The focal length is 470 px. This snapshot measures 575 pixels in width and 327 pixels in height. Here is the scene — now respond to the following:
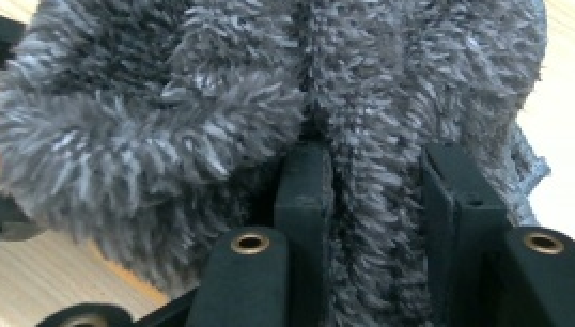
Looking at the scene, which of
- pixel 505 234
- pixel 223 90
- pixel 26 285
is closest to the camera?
pixel 505 234

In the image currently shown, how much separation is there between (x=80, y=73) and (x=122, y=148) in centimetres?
2.1

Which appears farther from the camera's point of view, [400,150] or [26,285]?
[26,285]

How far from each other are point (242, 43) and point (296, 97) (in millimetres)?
15

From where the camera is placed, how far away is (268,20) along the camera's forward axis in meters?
0.093

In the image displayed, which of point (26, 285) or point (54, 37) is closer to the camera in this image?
point (54, 37)

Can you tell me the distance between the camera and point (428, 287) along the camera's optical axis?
8.7cm

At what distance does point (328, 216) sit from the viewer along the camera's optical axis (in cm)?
8.2

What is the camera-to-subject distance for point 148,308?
19.2 cm

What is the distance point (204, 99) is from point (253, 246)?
0.033 m

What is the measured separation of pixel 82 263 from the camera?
0.198 m

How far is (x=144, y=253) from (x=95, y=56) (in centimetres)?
4.0

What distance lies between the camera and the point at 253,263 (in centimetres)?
6.6

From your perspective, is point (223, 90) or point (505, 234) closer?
point (505, 234)

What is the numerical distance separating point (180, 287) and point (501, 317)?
0.058 meters

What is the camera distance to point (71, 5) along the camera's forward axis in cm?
9.1

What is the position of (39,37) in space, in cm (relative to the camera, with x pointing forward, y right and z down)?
(9.0, -4.7, -2.4)

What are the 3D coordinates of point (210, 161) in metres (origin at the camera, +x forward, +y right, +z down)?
(0.083, -0.013, 0.000)

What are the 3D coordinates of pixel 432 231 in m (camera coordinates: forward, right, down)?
(0.083, 0.026, 0.012)

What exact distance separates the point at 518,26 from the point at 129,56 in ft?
0.274

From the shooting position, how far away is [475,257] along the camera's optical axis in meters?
0.074

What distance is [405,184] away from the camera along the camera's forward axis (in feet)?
0.295

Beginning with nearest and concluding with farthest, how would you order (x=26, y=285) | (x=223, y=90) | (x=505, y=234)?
(x=505, y=234) → (x=223, y=90) → (x=26, y=285)
